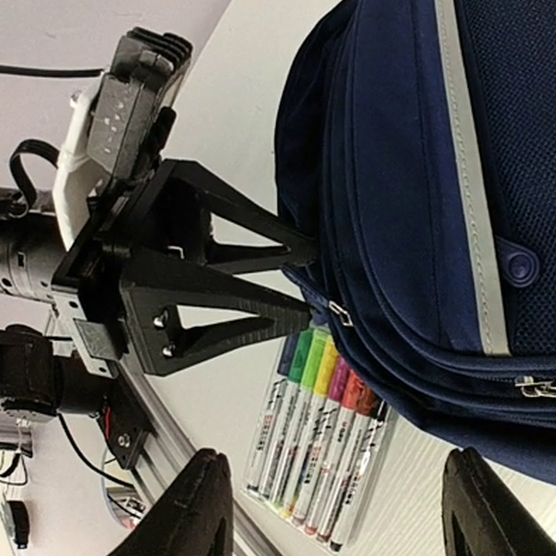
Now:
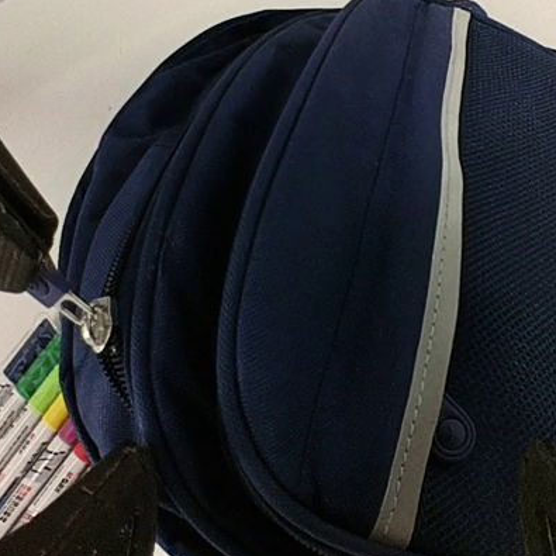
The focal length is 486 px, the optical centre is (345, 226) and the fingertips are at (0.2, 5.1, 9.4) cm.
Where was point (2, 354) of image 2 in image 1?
[271, 360]
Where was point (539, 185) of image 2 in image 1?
[545, 19]
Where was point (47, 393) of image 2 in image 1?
[311, 369]
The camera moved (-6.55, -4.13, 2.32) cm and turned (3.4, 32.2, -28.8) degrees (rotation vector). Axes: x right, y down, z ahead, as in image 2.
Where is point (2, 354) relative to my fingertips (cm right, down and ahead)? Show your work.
Match in image 1: (271, 360)
Lens distortion: too large to triangulate
Depth ≈ 23.1 cm
Right of the camera ≈ -20.3 cm
Down from the camera ≈ 7.6 cm
Offset = (right, down, depth) - fingertips = (-20.3, 7.6, 23.1) - (0.2, 5.1, 9.4) = (-20.5, 2.5, 13.7) cm
If I closed now, would that point be between the fingertips? no
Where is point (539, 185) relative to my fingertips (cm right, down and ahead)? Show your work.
Match in image 1: (545, 19)
Lens distortion: too large to triangulate
Depth ≈ 17.1 cm
Right of the camera ≈ 7.2 cm
Down from the camera ≈ -1.5 cm
Offset = (right, down, depth) - fingertips = (7.2, -1.5, 17.1) - (0.2, 5.1, 9.4) = (7.0, -6.6, 7.7) cm
If I closed now, would that point be between the fingertips? no
